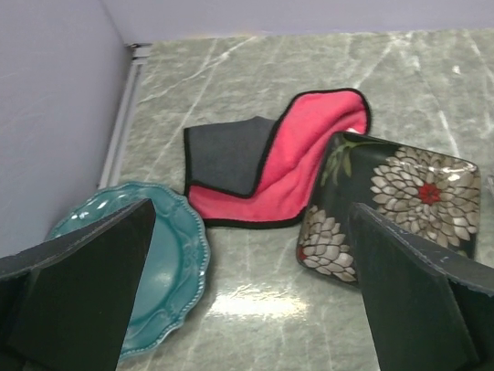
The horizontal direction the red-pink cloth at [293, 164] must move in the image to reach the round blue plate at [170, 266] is left.
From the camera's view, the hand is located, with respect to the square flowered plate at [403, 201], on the left.
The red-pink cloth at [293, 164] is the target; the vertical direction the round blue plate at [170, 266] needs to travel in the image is up.
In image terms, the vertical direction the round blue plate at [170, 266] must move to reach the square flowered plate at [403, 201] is up.
